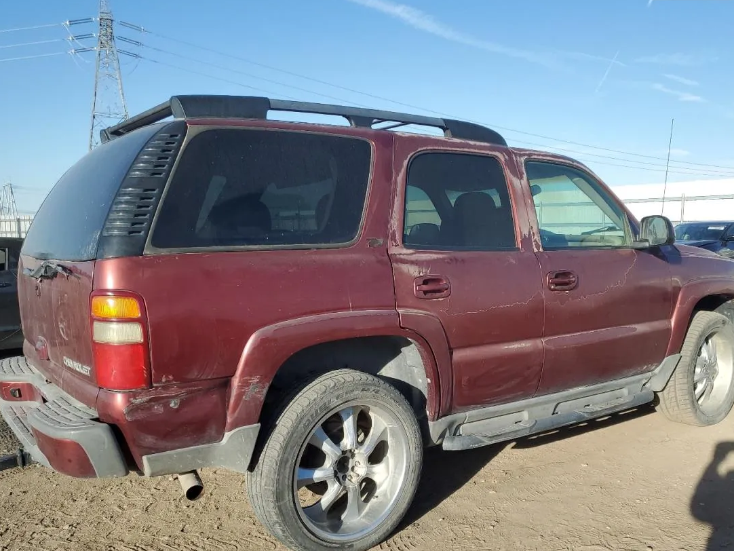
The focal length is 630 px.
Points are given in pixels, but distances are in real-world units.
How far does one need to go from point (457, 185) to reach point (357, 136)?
2.29 feet

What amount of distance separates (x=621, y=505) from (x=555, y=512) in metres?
0.40

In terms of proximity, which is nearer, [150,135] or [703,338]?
[150,135]

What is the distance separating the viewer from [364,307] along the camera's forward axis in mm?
2937

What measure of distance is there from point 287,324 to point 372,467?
0.93 m

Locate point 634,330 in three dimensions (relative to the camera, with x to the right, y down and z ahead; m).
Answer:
(1.74, 0.36, 4.07)

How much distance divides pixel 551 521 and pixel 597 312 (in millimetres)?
1280

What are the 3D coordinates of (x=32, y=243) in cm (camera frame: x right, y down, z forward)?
(-181, -17, 346)

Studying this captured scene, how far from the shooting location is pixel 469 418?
134 inches

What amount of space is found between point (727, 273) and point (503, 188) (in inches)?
91.6

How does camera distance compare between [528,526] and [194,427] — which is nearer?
[194,427]

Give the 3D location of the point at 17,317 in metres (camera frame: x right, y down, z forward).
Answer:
(-3.72, 0.45, 6.76)

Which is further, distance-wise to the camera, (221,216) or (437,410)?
(437,410)

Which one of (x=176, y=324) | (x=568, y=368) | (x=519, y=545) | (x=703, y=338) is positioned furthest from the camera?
(x=703, y=338)

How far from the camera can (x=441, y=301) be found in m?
3.17

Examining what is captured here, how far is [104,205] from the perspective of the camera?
8.80ft

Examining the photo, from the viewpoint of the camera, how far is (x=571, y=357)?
3729 millimetres

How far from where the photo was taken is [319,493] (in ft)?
11.9

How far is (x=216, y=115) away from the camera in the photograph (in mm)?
2898

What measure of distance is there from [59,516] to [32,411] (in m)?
0.92

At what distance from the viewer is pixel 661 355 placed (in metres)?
4.33

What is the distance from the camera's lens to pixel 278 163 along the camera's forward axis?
116 inches

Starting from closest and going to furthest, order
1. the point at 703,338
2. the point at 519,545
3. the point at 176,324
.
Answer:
1. the point at 176,324
2. the point at 519,545
3. the point at 703,338
